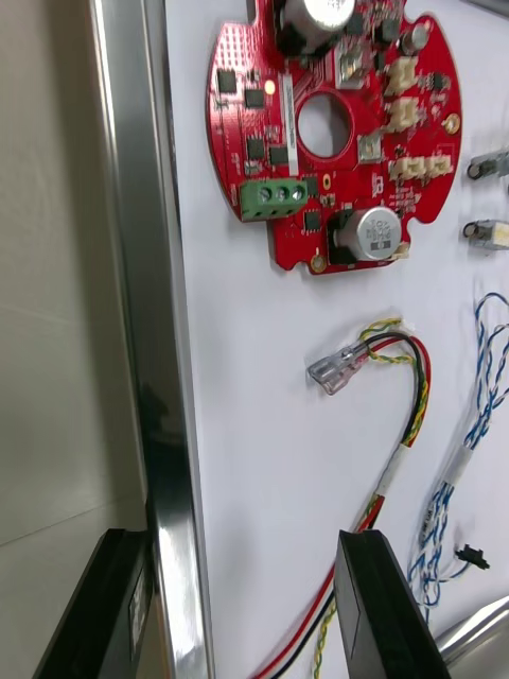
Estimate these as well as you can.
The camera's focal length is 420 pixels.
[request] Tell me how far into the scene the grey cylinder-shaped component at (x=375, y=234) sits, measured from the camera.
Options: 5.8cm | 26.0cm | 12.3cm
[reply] 12.3cm
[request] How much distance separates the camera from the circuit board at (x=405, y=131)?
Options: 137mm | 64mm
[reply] 137mm
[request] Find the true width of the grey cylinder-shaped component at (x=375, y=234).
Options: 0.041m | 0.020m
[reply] 0.020m
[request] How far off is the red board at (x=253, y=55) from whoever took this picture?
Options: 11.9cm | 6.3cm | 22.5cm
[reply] 11.9cm
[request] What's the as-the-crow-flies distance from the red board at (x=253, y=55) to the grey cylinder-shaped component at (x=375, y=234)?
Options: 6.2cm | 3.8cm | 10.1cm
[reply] 6.2cm
